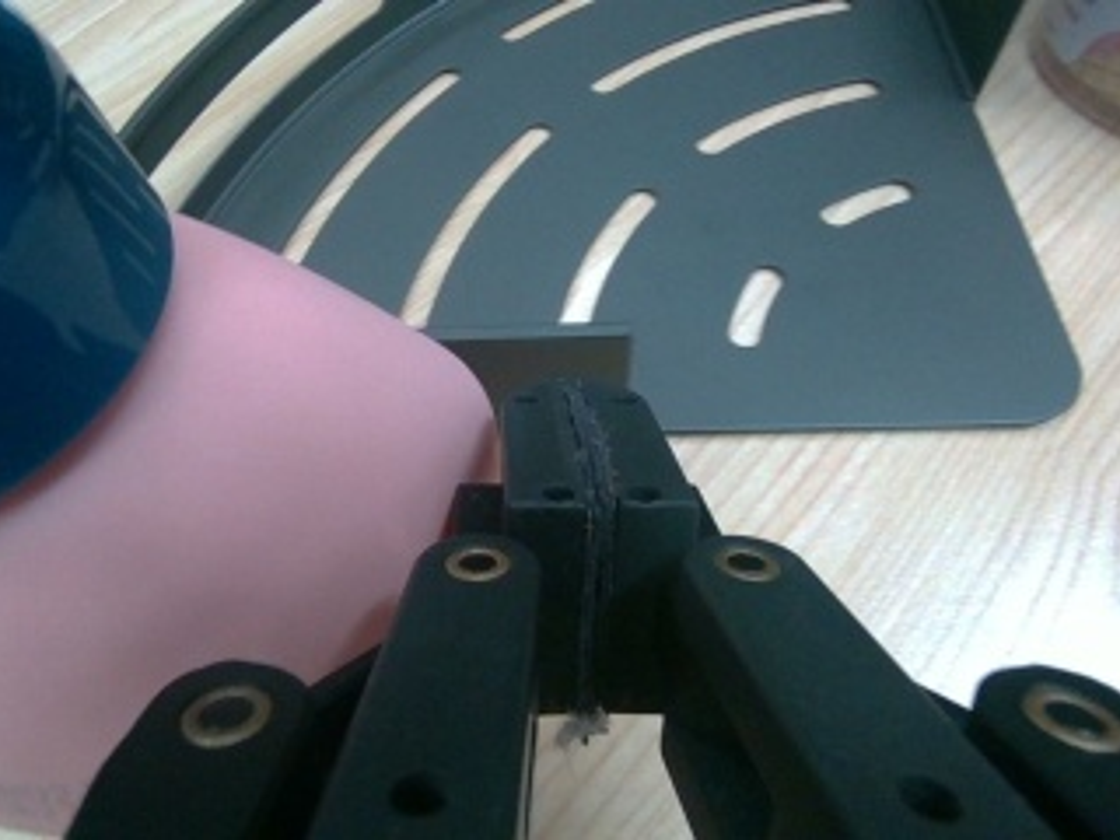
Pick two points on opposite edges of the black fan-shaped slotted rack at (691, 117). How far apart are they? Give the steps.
Actual size ≈ 21.5 cm
Opposite edges: (201, 215), (1013, 215)
Apparent size = 1013 − 201 = 812 px
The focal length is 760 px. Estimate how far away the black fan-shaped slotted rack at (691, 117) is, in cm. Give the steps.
Depth = focal length × actual size ÷ apparent size = 760 × 21.5 ÷ 812 = 20.1 cm
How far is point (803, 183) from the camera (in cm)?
20.1
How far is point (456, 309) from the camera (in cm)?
19.3
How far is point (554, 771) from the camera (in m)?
0.14
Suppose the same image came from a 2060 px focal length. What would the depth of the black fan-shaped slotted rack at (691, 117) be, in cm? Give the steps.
Depth = focal length × actual size ÷ apparent size = 2060 × 21.5 ÷ 812 = 54.5 cm
